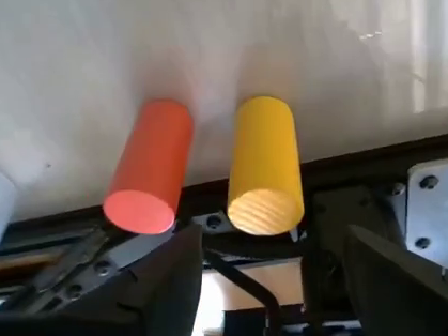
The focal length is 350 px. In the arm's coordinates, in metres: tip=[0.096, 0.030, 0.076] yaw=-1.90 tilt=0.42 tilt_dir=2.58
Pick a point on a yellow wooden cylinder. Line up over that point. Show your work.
Yellow wooden cylinder: at (264, 162)
Going straight down, the gripper lands at: (272, 175)
Error right in the picture ≈ -0.003 m
Error up in the picture ≈ 0.001 m
Picture right, in the arm's axes = (cos(yaw), sin(yaw)) = (cos(-1.90), sin(-1.90)) = (-0.323, -0.946)
Picture up, in the arm's axes = (-sin(yaw), cos(yaw)) = (0.946, -0.323)
Move = error right × picture right + error up × picture up = -0.003 × (-0.323, -0.946) + 0.001 × (0.946, -0.323) = (0.002, 0.003) m
Goal = tip + move = (0.096, 0.030) + (0.002, 0.003) = (0.098, 0.033) m
Length of the move = √(0.002² + 0.003²) = 0.004 m
Lined up before moving (within 0.02 m)? 0.004 < 0.02, so yes
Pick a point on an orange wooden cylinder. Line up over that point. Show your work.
Orange wooden cylinder: at (151, 167)
Going straight down, the gripper lands at: (272, 175)
Error right in the picture ≈ -0.049 m
Error up in the picture ≈ -0.004 m
Picture right, in the arm's axes = (cos(yaw), sin(yaw)) = (cos(-1.90), sin(-1.90)) = (-0.323, -0.946)
Picture up, in the arm's axes = (-sin(yaw), cos(yaw)) = (0.946, -0.323)
Move = error right × picture right + error up × picture up = -0.049 × (-0.323, -0.946) + (-0.004) × (0.946, -0.323) = (0.012, 0.048) m
Goal = tip + move = (0.096, 0.030) + (0.012, 0.048) = (0.108, 0.078) m
Length of the move = √(0.012² + 0.048²) = 0.049 m
Lined up before moving (within 0.02 m)? 0.049 ≥ 0.02, so no
